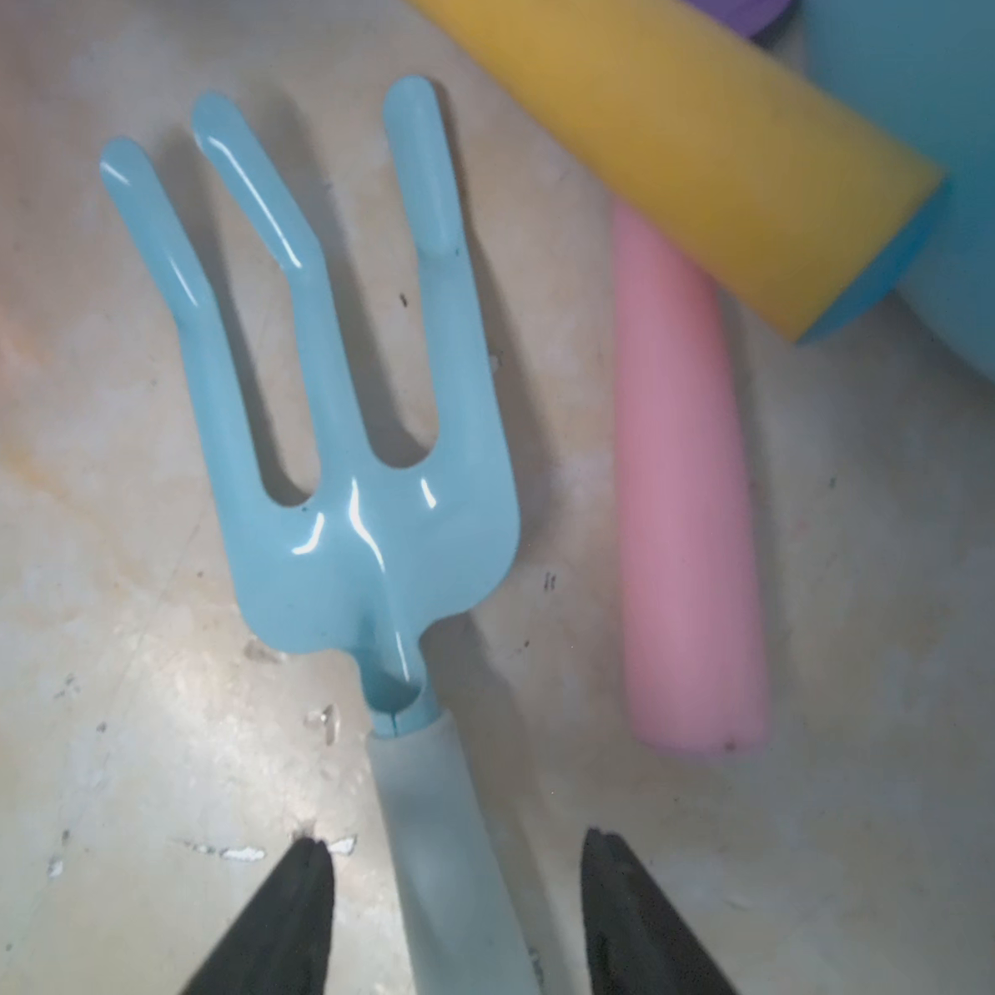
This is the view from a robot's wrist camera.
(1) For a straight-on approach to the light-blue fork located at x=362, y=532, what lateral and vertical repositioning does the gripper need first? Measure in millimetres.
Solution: 19 millimeters left; 38 millimeters up
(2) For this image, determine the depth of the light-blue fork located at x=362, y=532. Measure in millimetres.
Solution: 108 millimeters
